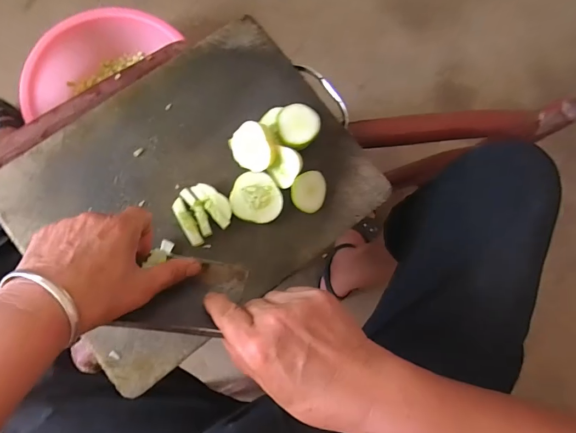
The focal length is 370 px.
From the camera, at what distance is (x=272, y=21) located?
2.802 ft

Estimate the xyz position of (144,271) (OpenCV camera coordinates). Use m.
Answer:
(-0.116, 0.044, 0.298)

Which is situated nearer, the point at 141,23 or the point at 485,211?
the point at 485,211

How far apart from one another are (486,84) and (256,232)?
753 millimetres

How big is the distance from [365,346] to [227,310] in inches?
4.09

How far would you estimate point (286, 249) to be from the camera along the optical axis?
15.65 inches

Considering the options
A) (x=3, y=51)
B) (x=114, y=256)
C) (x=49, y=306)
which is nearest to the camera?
(x=49, y=306)

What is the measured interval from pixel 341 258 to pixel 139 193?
41.4 cm

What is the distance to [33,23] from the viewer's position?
80.5 centimetres

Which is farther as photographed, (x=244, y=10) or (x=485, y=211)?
(x=244, y=10)

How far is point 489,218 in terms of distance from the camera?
38.9 cm

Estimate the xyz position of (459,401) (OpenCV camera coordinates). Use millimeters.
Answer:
(113, 122, 244)

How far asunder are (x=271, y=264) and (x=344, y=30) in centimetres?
68.9

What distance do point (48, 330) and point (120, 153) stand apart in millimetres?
220

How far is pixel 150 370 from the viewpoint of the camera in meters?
0.376

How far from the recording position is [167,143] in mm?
411

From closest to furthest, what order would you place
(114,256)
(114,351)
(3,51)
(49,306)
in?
(49,306) → (114,256) → (114,351) → (3,51)

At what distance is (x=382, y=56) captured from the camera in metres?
0.877

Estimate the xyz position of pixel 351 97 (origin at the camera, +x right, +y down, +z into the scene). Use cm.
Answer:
(14.9, -28.0, 87.5)

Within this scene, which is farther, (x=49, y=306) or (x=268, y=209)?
(x=268, y=209)

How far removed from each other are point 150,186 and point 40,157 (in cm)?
12.0

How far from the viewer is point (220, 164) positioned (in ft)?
1.348

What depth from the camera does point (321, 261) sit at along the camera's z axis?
793mm
